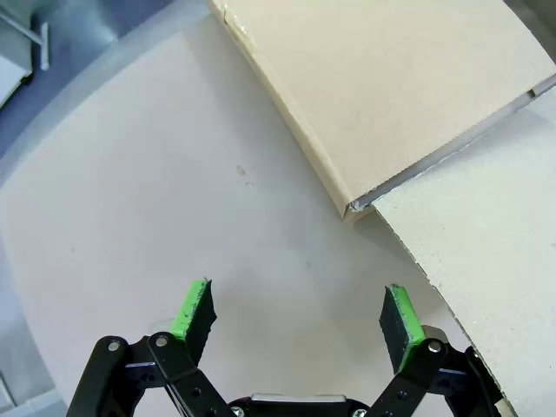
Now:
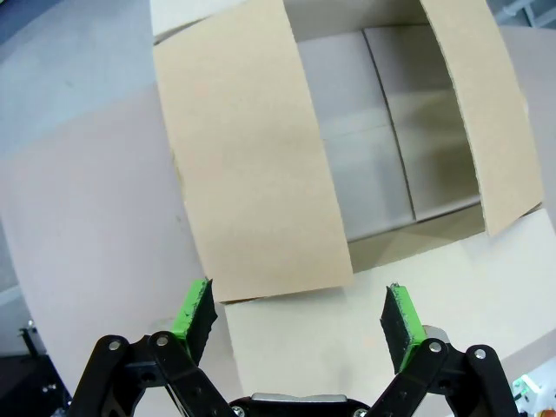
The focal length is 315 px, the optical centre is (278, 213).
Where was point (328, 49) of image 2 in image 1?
out of view
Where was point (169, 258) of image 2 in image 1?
[270, 223]
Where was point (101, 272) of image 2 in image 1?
[166, 278]
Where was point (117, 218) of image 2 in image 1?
[179, 188]
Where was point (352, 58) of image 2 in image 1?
out of view
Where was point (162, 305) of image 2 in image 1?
[273, 304]
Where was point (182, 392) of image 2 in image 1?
on the gripper
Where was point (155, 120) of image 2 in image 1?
[206, 55]
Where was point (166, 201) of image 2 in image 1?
[246, 141]
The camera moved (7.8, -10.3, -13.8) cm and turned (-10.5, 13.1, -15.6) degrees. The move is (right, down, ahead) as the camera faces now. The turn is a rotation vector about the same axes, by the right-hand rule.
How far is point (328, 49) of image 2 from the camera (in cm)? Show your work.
Match in image 1: out of view, so can't triangulate
Depth by eye ≈ 36.7 cm
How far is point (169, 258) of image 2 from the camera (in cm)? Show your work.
Match in image 1: (270, 223)
Lens distortion: small
Without the rotation = (270, 223) rotated by (10.5, -13.1, 15.6) degrees = (202, 152)
Shift in y = 152 − 258 = -106 px
Pixels from centre = 152 − 213 = -61 px
Depth = (focal length × move down − pixels from centre × move ahead) ÷ shift = (315 × (-10.3) − (-61) × (-13.8)) ÷ (-106) = (-3244.5 − 841.8) ÷ (-106) = -4086.3 ÷ (-106) = 38.6 cm
